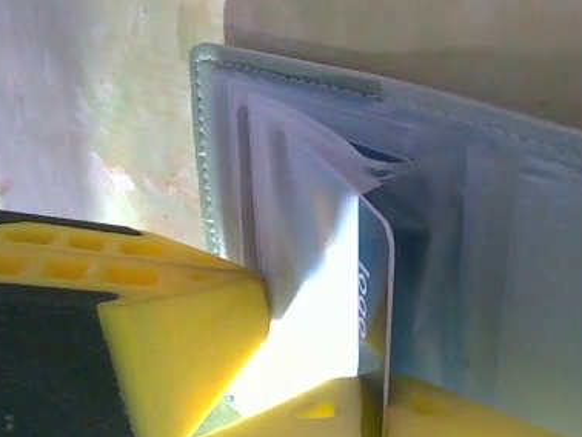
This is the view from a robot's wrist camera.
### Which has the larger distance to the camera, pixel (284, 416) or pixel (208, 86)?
pixel (208, 86)

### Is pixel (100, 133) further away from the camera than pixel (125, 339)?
Yes

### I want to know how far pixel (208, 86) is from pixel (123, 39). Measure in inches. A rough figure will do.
2

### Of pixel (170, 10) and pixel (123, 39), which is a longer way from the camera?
pixel (123, 39)

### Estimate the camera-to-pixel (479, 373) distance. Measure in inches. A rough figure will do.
4

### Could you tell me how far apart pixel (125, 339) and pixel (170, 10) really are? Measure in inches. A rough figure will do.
3

